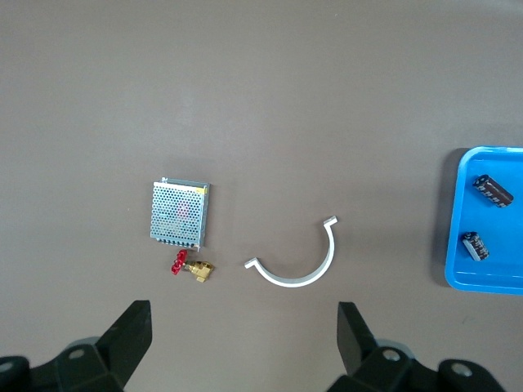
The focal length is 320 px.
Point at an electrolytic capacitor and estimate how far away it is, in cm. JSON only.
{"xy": [491, 189], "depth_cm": 55.2}
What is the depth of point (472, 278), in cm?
58.8
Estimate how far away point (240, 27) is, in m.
0.580
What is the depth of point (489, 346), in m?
0.617
